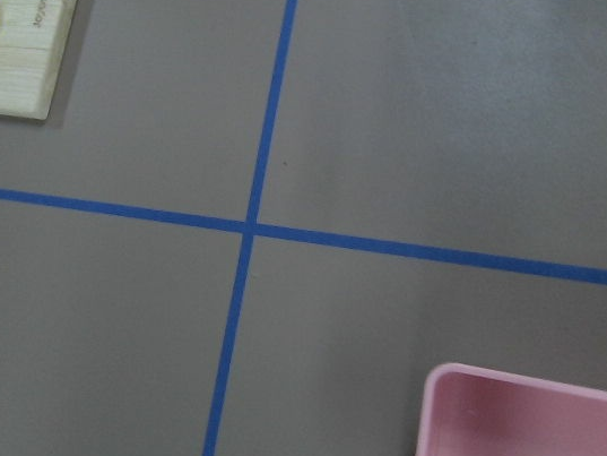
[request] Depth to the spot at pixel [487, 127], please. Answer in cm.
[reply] 39.4 cm.
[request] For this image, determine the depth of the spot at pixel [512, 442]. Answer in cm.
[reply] 35.4 cm.
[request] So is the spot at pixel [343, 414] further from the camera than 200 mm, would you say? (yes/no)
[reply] Yes.
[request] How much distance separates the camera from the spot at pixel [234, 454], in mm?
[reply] 407 mm.
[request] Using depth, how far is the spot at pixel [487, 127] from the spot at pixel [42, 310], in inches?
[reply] 16.3 in.
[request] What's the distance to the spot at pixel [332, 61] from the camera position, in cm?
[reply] 43.7 cm.
